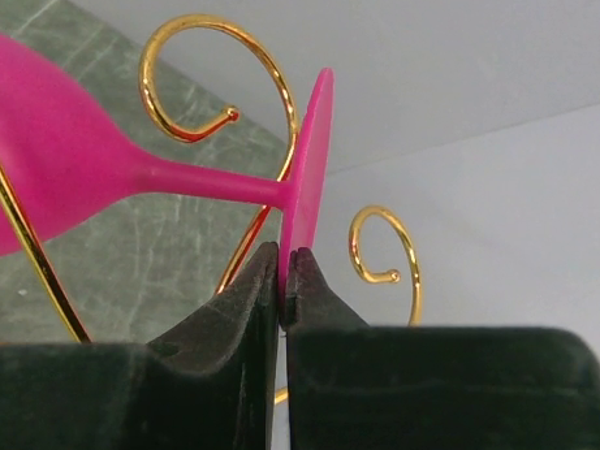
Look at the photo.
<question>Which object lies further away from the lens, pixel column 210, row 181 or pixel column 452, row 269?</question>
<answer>pixel column 452, row 269</answer>
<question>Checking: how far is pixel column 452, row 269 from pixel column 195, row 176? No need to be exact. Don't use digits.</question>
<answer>sixteen inches</answer>
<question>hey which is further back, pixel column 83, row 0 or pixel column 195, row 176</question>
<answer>pixel column 83, row 0</answer>
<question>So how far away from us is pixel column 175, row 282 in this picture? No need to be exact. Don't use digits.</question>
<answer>twenty-one inches</answer>
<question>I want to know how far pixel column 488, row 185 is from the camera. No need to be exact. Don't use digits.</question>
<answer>twenty-one inches</answer>
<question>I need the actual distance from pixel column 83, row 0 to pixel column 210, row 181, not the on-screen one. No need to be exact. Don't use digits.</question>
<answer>seventeen inches</answer>
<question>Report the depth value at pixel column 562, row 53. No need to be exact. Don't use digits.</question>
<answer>seventeen inches</answer>
